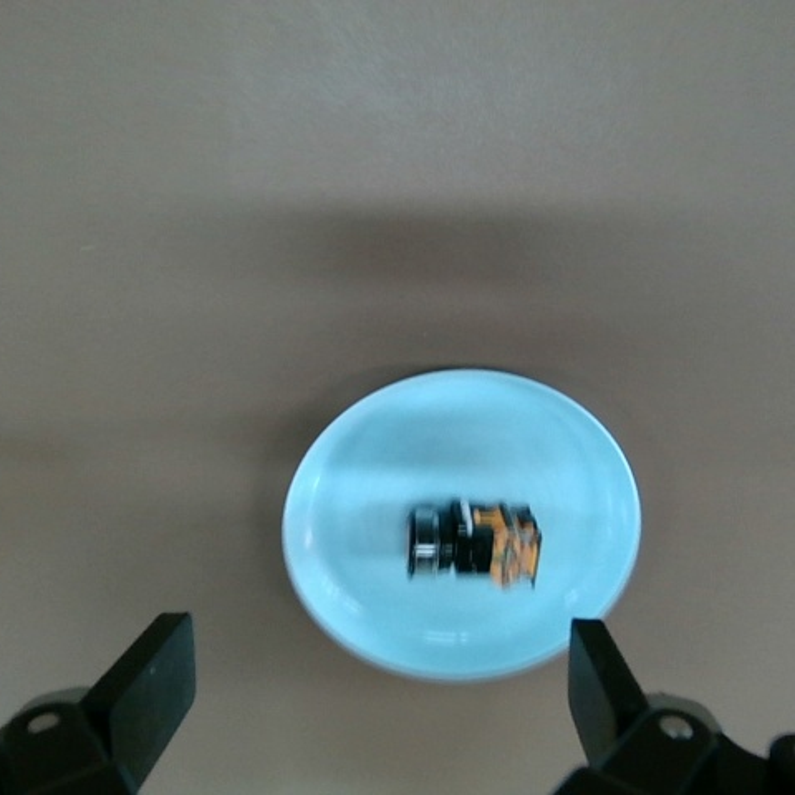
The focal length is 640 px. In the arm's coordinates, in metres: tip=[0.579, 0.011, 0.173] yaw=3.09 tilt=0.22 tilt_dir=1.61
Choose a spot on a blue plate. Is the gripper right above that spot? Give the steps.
Blue plate: at (443, 438)
Going straight down, the gripper lands at: (397, 410)
Gap right in the image ≈ 0.023 m
Gap up in the image ≈ -0.017 m
Image right, in the arm's axes = (cos(yaw), sin(yaw)) = (cos(3.09), sin(3.09)) = (-0.999, 0.052)
Image up, in the arm's axes = (-sin(yaw), cos(yaw)) = (-0.052, -0.999)
Move = gap right × image right + gap up × image up = 0.023 × (-0.999, 0.052) + (-0.017) × (-0.052, -0.999) = (-0.022, 0.018) m
Goal = tip + move = (0.579, 0.011) + (-0.022, 0.018) = (0.557, 0.029) m
Distance to move = √((-0.022)² + 0.018²) = 0.028 m
Lined up (within 0.02 m)? 0.028 ≥ 0.02, so no
